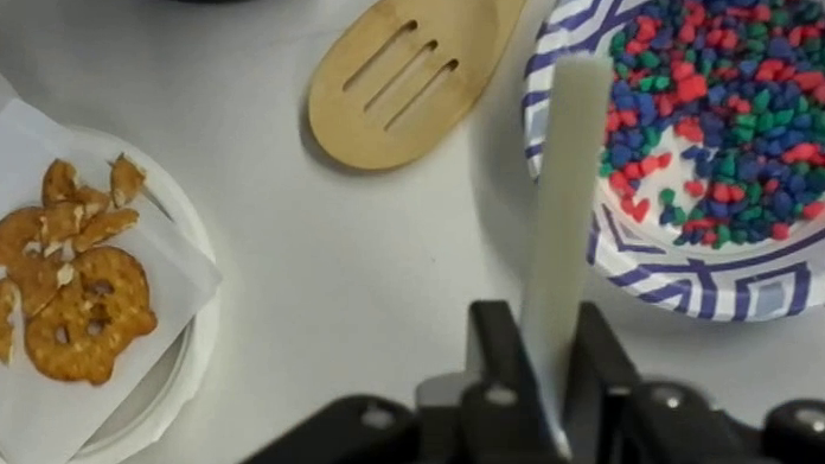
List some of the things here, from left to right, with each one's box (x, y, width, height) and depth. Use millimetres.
brown cracker: [7, 259, 55, 58], 368 mm
brown cracker: [38, 201, 46, 57], 366 mm
brown cracker: [41, 159, 37, 47], 369 mm
brown cracker: [72, 209, 67, 45], 366 mm
brown cracker: [110, 154, 36, 54], 366 mm

